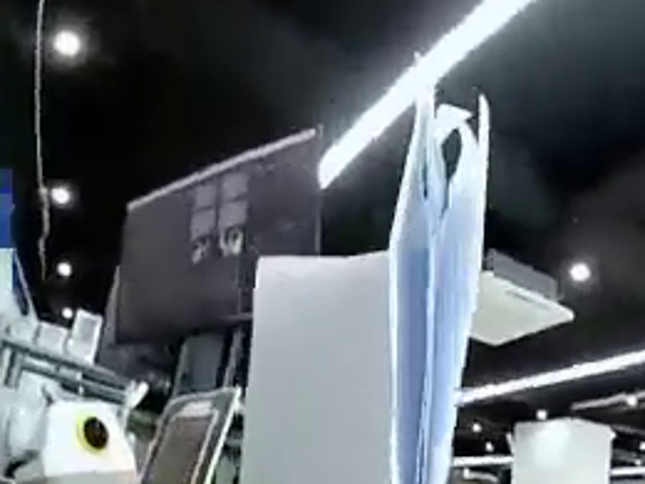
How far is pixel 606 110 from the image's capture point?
2338 mm

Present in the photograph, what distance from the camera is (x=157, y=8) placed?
2412mm

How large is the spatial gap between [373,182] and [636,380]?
3.552 meters

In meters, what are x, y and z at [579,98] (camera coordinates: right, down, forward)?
(1.241, -0.773, 2.335)

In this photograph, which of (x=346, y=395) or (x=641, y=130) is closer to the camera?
(x=346, y=395)

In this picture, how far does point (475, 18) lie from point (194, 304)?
1.378 m

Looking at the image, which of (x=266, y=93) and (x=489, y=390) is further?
(x=489, y=390)

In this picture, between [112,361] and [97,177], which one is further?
[97,177]

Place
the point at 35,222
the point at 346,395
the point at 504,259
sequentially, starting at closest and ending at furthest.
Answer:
the point at 346,395 → the point at 504,259 → the point at 35,222

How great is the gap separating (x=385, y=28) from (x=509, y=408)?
14.279 feet

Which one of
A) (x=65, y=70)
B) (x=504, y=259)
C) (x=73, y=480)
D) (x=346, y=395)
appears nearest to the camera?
(x=346, y=395)

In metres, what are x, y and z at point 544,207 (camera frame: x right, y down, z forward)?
(1.372, -0.251, 3.064)

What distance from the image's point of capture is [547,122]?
2535mm

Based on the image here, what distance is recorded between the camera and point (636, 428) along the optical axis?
479.2 centimetres

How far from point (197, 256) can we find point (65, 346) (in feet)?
13.341

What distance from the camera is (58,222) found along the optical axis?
4.233 meters

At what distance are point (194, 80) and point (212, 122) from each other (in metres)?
0.322

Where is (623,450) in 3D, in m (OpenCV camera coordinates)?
(3.401, 2.308, 4.862)

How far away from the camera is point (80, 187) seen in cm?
379.2

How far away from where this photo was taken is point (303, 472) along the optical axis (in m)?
0.219

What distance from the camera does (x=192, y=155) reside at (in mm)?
3302

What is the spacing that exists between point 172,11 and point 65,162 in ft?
5.571

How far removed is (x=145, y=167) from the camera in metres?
3.491
